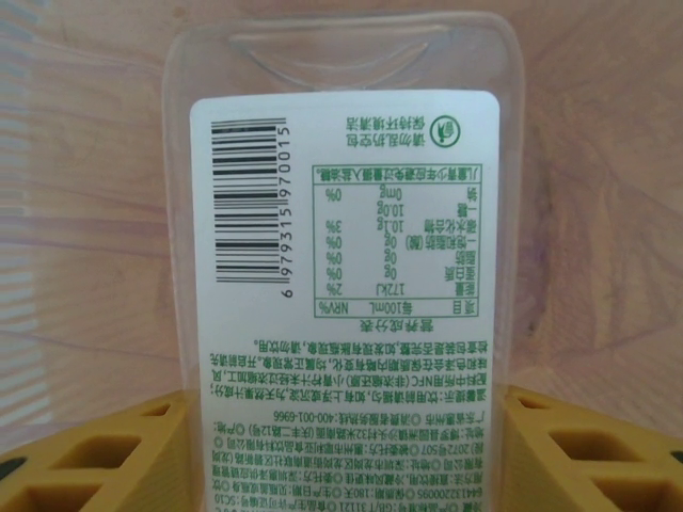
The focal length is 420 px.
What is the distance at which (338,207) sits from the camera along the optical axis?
0.071 metres

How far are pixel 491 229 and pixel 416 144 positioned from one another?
1.9 cm

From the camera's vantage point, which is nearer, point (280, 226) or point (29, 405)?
point (280, 226)

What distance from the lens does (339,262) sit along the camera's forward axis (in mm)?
71

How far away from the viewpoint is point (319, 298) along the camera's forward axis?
0.072m

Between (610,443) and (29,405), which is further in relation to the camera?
(29,405)

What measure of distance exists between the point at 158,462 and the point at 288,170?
0.051 metres

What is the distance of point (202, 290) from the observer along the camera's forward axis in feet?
0.242

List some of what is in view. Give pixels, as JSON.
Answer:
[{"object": "clear white-labelled bottle", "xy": [342, 213]}]

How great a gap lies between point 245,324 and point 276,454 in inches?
0.92

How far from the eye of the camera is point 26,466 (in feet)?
0.199

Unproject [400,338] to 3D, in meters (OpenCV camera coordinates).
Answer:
(0.011, 0.015, 0.071)

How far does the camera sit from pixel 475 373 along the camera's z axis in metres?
0.072

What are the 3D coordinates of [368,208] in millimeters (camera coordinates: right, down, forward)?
(5, -8, 70)

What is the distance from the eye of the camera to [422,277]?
71 millimetres

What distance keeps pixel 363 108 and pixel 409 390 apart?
48 mm

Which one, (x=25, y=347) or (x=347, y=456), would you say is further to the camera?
(x=25, y=347)

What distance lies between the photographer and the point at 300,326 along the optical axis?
0.073m
